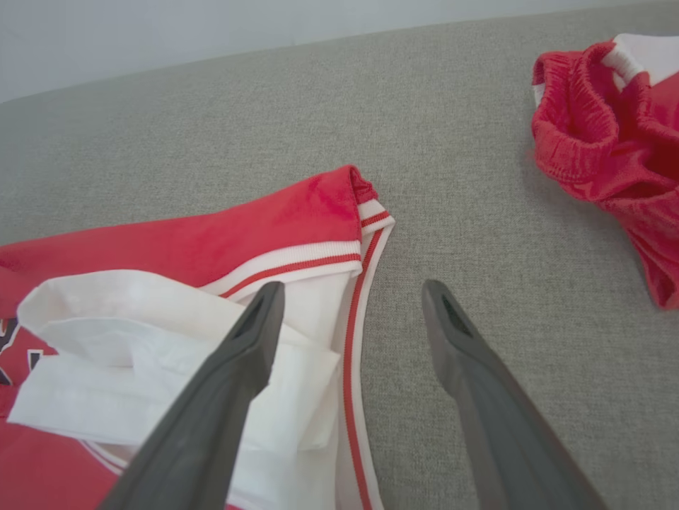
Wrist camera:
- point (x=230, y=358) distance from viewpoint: 77 mm.
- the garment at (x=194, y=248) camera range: 203 mm.
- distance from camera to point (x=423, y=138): 210 mm.
